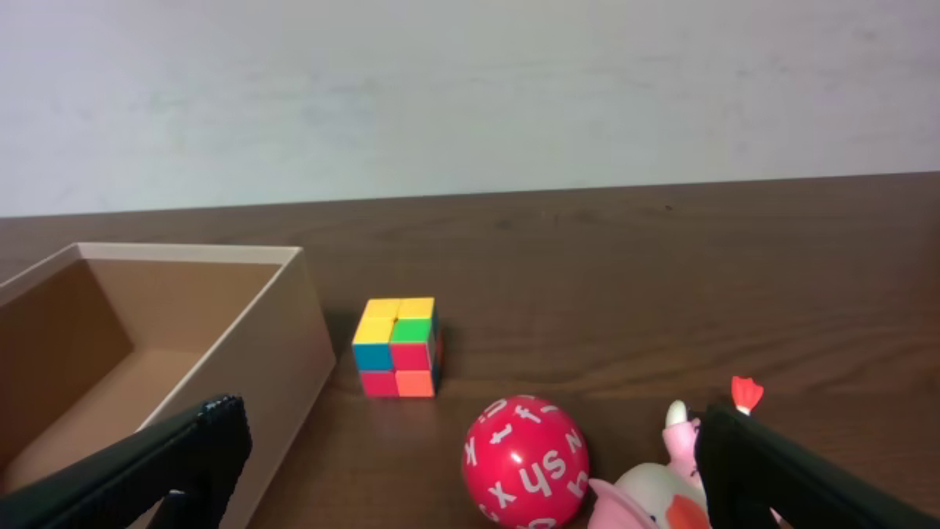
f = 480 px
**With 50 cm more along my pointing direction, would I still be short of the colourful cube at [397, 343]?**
no

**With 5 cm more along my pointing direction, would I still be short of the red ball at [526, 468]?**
yes

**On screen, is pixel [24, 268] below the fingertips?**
No.

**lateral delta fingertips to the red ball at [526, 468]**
Should be 1.1 in right.

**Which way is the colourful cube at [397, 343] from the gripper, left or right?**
Going by the photo, left.

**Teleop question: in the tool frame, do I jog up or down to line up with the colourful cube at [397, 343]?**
It's down in the gripper's frame.

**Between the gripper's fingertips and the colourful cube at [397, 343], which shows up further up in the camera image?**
The colourful cube at [397, 343] is further up in the camera image.

